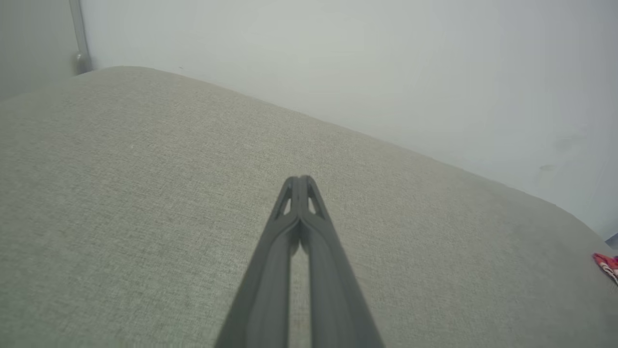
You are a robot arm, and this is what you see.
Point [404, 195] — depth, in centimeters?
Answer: It's about 33.2 cm away.
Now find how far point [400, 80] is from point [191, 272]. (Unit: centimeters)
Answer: Approximately 62.2 cm.
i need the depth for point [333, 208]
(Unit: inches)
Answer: The camera is 10.6 in from point [333, 208].
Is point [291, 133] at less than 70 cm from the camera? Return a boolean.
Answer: True
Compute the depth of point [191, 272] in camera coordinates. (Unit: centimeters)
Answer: The depth is 17.6 cm.
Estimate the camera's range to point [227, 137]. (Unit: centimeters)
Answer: Its depth is about 31.9 cm.
